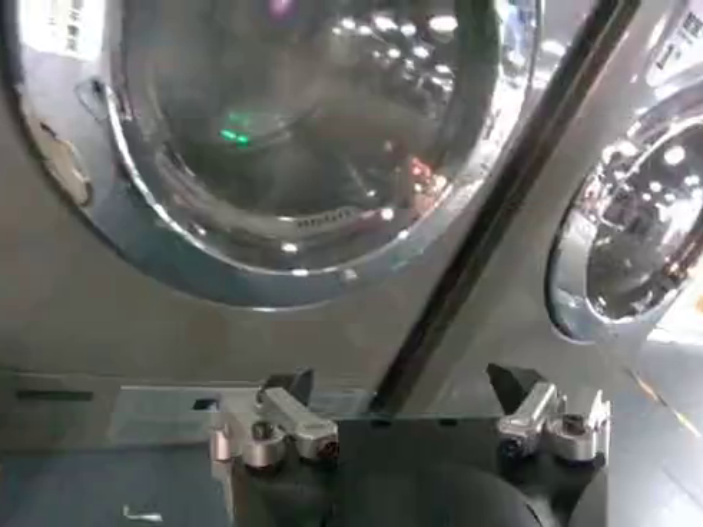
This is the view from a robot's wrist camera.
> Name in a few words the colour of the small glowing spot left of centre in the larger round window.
bright green
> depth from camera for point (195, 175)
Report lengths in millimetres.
About 527 mm.
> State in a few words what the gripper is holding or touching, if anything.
nothing
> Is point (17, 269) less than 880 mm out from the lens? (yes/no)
Yes.
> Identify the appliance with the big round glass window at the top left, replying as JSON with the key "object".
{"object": "front-loading washing machine or dryer"}
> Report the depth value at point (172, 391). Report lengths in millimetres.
I'd say 663 mm.
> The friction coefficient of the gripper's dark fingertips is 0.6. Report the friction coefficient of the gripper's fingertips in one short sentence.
The fingertips' friction coefficient is 0.6.
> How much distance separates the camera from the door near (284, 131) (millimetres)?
I'd estimate 553 mm.
